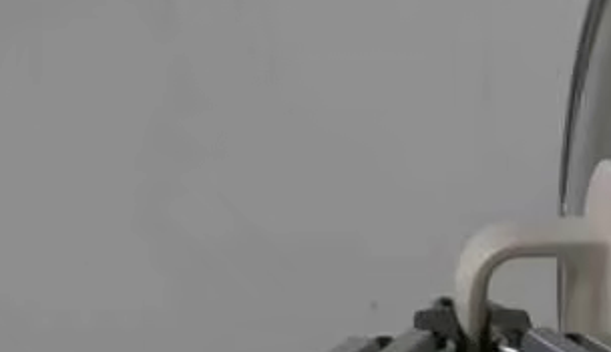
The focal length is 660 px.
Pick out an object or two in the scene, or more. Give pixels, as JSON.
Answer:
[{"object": "handle", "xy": [605, 256]}]

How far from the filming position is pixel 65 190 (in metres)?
0.52

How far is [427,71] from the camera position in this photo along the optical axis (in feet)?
1.50

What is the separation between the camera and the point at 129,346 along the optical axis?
53.1 cm

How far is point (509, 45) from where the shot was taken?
441 mm

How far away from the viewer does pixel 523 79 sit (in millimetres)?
443

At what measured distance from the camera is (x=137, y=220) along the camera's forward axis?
0.51 meters

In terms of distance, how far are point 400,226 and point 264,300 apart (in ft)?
0.38

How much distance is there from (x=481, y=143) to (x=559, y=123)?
0.188 ft

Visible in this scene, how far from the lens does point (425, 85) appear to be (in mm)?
458

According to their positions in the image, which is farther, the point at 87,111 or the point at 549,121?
the point at 87,111

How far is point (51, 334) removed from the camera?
542mm

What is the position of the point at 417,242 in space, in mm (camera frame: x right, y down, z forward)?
(82, 48, 478)

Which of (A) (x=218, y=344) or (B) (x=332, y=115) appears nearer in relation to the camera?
(B) (x=332, y=115)

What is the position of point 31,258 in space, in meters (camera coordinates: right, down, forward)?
(-0.197, 0.060, 0.535)

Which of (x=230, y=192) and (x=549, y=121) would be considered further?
(x=230, y=192)

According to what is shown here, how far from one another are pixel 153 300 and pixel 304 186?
0.14 metres

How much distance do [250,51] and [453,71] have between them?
143mm
